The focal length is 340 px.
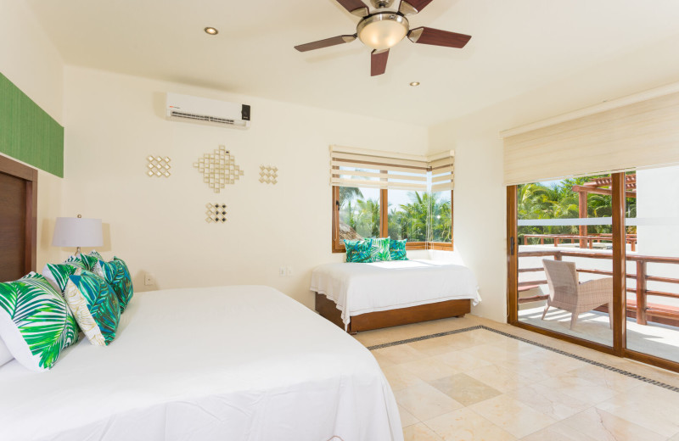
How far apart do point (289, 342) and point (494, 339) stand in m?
2.59

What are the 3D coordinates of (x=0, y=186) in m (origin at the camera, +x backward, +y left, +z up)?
(-2.02, 2.01, 0.20)

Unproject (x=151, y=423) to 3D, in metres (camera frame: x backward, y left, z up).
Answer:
(-1.04, 0.57, -0.62)

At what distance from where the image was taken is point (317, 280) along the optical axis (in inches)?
154

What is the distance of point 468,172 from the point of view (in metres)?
4.31

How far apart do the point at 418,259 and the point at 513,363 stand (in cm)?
213

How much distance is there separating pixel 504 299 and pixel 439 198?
1631 millimetres

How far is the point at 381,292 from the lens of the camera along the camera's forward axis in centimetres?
346

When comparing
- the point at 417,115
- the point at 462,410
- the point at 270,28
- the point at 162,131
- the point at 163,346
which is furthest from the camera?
the point at 417,115

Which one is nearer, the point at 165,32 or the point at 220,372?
the point at 220,372

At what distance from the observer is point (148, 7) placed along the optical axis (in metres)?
2.25

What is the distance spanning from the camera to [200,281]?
139 inches

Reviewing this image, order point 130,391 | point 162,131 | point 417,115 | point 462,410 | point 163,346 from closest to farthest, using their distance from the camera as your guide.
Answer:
point 130,391 → point 163,346 → point 462,410 → point 162,131 → point 417,115

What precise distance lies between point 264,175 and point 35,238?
2041 mm

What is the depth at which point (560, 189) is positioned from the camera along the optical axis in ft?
10.9

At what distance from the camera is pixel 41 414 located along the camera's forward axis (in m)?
0.97

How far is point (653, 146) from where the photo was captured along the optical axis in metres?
2.61

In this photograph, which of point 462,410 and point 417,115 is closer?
point 462,410

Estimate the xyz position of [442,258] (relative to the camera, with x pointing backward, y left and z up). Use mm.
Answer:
(-4723, -1431, -524)

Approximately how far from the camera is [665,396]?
86.5 inches

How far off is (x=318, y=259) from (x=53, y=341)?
3029mm

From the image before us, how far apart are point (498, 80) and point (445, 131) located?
4.57 ft
